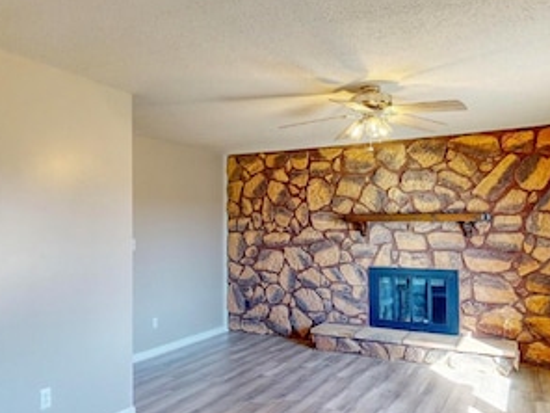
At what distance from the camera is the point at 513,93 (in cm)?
399

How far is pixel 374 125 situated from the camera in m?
3.88

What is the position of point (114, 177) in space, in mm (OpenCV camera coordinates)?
(-1155, -203, 3547)

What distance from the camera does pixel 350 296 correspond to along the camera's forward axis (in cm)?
616

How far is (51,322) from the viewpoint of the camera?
302cm

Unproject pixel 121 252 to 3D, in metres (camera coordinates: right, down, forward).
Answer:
(-1.12, 0.33, 3.61)

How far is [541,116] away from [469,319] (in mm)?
2134

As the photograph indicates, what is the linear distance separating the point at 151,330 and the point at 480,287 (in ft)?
11.5

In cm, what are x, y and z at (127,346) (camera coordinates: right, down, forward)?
(-109, 103, 363)

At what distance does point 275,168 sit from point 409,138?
1.66m

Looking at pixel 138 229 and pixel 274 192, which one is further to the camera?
pixel 274 192

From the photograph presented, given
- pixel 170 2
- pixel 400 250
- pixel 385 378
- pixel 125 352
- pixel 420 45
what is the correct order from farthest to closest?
1. pixel 400 250
2. pixel 385 378
3. pixel 125 352
4. pixel 420 45
5. pixel 170 2

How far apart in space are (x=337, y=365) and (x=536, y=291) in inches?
82.4

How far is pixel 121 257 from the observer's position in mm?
3604

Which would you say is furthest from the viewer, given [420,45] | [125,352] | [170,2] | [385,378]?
[385,378]

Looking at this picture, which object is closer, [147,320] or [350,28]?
[350,28]

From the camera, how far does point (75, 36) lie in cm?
260

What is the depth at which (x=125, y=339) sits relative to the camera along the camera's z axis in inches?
142

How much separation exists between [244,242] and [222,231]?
335 millimetres

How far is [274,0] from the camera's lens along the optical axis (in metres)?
2.29

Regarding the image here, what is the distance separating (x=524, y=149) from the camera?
17.6 ft

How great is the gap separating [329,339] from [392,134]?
232 centimetres
